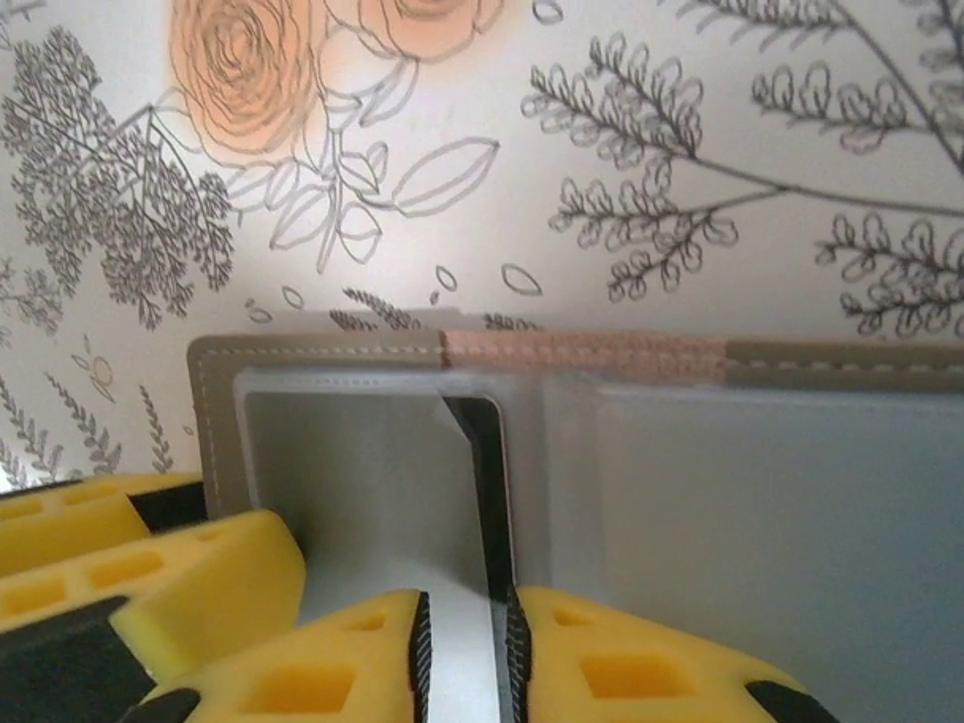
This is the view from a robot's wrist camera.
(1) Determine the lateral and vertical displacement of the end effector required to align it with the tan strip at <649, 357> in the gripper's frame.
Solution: Slide 25 millimetres right and 38 millimetres up.
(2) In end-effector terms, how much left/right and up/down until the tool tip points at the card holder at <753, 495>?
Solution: 36 millimetres right and 25 millimetres up to line up with the card holder at <753, 495>.
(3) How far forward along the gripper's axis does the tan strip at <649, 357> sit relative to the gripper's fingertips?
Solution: Around 11 millimetres to go.
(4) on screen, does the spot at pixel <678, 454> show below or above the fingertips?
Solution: In the photo, the spot at pixel <678, 454> is above the fingertips.
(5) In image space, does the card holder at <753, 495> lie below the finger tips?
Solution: No.
